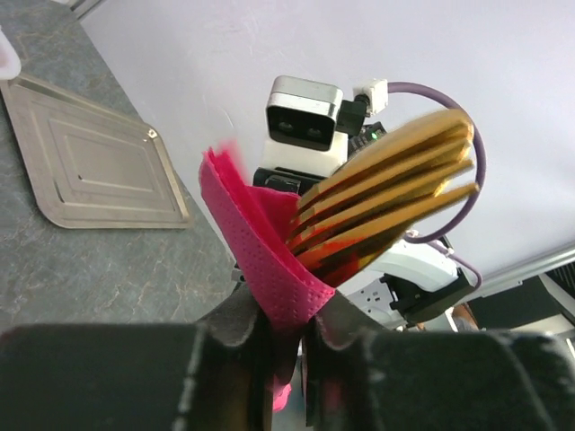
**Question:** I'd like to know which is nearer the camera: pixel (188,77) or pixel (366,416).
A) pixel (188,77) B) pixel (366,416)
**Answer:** B

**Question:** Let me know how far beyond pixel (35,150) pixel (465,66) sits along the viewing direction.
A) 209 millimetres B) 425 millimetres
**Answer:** A

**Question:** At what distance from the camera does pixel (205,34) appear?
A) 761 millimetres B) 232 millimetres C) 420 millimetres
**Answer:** A

